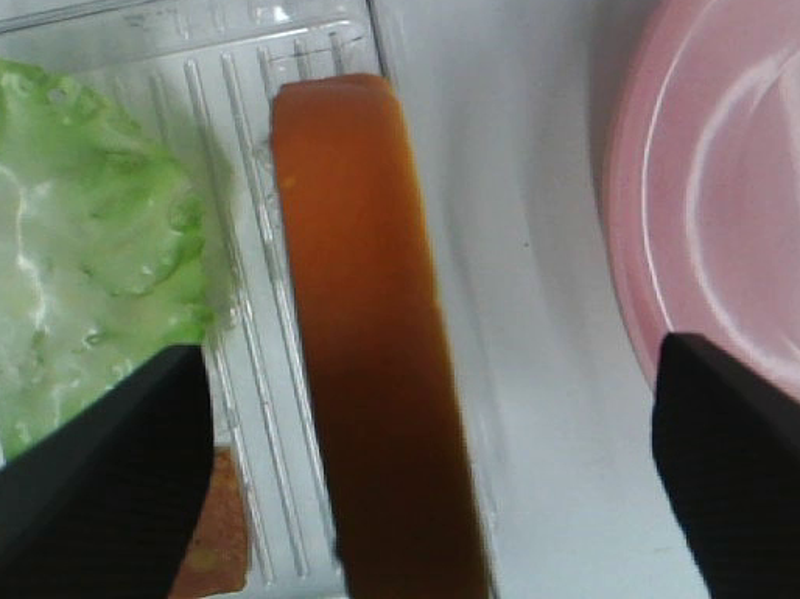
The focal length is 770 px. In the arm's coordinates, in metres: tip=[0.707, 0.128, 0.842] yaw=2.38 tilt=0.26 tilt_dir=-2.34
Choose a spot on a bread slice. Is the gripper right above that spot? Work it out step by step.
Bread slice: pixel (375, 366)
Going straight down, the gripper lands at: (426, 393)
Error right in the image ≈ -0.007 m
Error up in the image ≈ 0.014 m
Image right, in the arm's axes = (cos(yaw), sin(yaw)) = (cos(2.38), sin(2.38)) = (-0.724, 0.690)
Image up, in the arm's axes = (-sin(yaw), cos(yaw)) = (-0.690, -0.724)
Move = error right × image right + error up × image up = -0.007 × (-0.724, 0.690) + 0.014 × (-0.690, -0.724) = (-0.005, -0.015) m
Goal = tip + move = (0.707, 0.128) + (-0.005, -0.015) = (0.702, 0.113) m
Distance to move = √((-0.005)² + (-0.015)²) = 0.016 m
Lined up (within 0.02 m)? 0.016 < 0.02, so yes
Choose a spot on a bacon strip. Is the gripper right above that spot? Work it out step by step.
Bacon strip: pixel (220, 546)
Going straight down, the gripper lands at: (426, 393)
Error right in the image ≈ -0.059 m
Error up in the image ≈ -0.086 m
Image right, in the arm's axes = (cos(yaw), sin(yaw)) = (cos(2.38), sin(2.38)) = (-0.724, 0.690)
Image up, in the arm's axes = (-sin(yaw), cos(yaw)) = (-0.690, -0.724)
Move = error right × image right + error up × image up = -0.059 × (-0.724, 0.690) + (-0.086) × (-0.690, -0.724) = (0.102, 0.022) m
Goal = tip + move = (0.707, 0.128) + (0.102, 0.022) = (0.809, 0.150) m
Distance to move = √(0.102² + 0.022²) = 0.104 m
Lined up (within 0.02 m)? 0.104 ≥ 0.02, so no
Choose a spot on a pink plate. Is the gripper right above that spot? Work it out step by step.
Pink plate: pixel (771, 195)
Going straight down, the gripper lands at: (426, 393)
Error right in the image ≈ 0.102 m
Error up in the image ≈ 0.022 m
Image right, in the arm's axes = (cos(yaw), sin(yaw)) = (cos(2.38), sin(2.38)) = (-0.724, 0.690)
Image up, in the arm's axes = (-sin(yaw), cos(yaw)) = (-0.690, -0.724)
Move = error right × image right + error up × image up = 0.102 × (-0.724, 0.690) + 0.022 × (-0.690, -0.724) = (-0.089, 0.054) m
Goal = tip + move = (0.707, 0.128) + (-0.089, 0.054) = (0.618, 0.182) m
Distance to move = √((-0.089)² + 0.054²) = 0.104 m
Lined up (within 0.02 m)? 0.104 ≥ 0.02, so no
